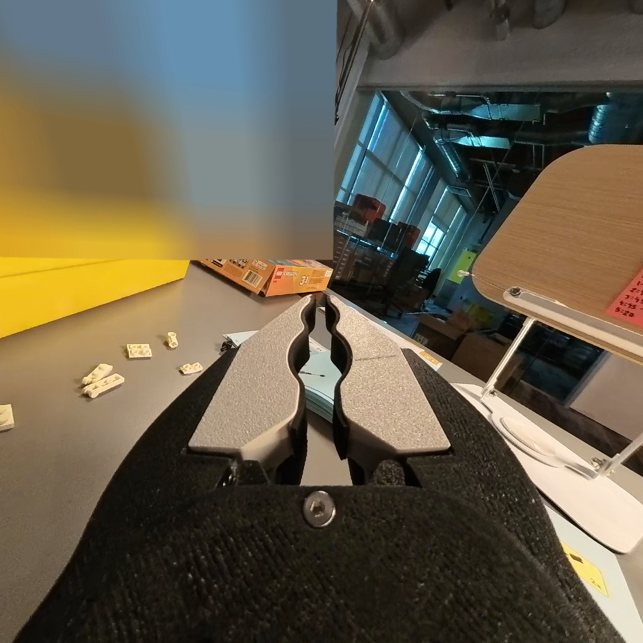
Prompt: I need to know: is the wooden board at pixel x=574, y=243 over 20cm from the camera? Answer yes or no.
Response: Yes

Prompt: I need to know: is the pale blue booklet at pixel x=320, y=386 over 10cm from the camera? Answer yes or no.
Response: Yes

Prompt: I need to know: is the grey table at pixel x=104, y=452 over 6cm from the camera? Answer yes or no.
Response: Yes

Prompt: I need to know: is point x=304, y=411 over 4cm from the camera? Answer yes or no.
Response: Yes

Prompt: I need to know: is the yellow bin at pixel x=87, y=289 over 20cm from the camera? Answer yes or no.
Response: Yes

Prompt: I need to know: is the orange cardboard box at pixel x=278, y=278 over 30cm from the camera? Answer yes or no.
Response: Yes

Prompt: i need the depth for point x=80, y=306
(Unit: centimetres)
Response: 25.0cm

